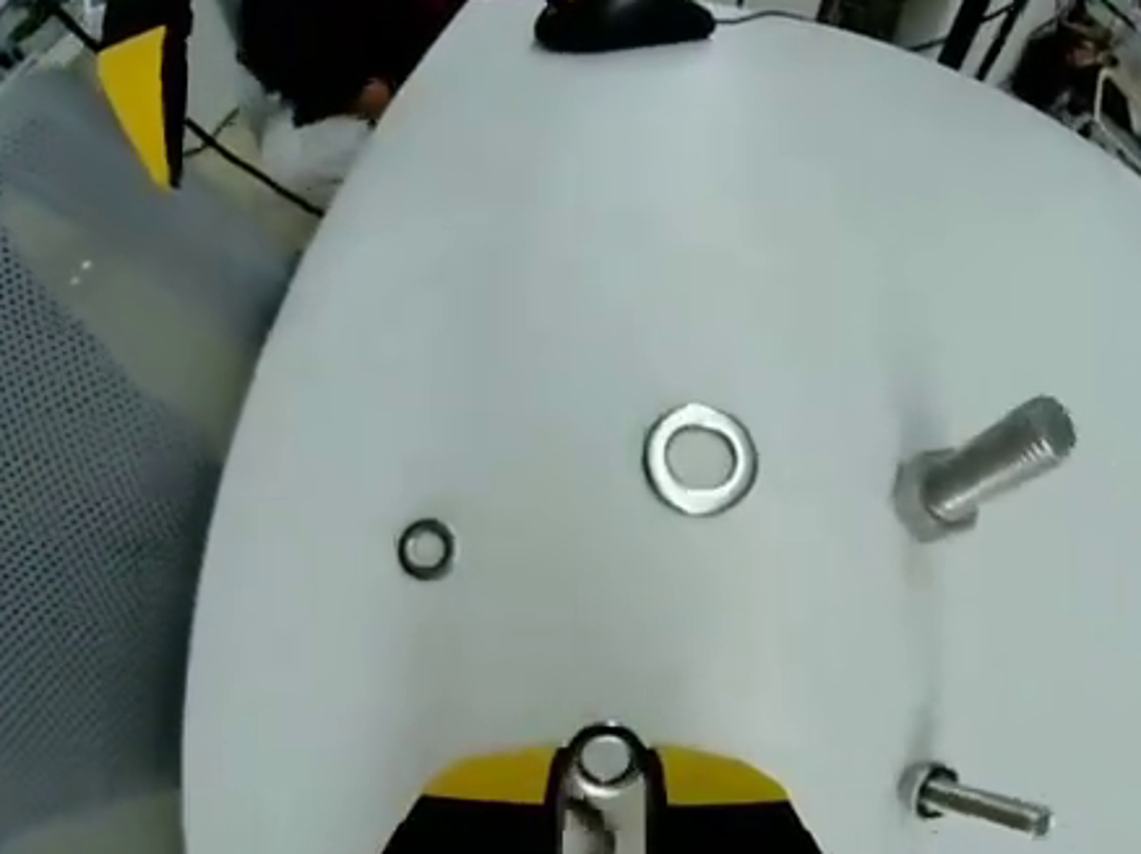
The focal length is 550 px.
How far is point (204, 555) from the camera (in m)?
0.16
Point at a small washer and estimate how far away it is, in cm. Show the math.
Location: (694, 417)
Edges: (658, 419), (739, 500)
Size in pixels = sqrt((739 - 658)^2 + (500 - 419)^2) = 115 px
Real size ≈ 3.5 cm
Depth = focal length * real size / size in pixels = 550 * 3.5 / 115 = 16.7 cm
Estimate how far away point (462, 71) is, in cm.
23.2
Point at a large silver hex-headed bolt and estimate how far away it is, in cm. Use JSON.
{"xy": [941, 490], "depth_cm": 14.0}
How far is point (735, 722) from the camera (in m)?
0.14
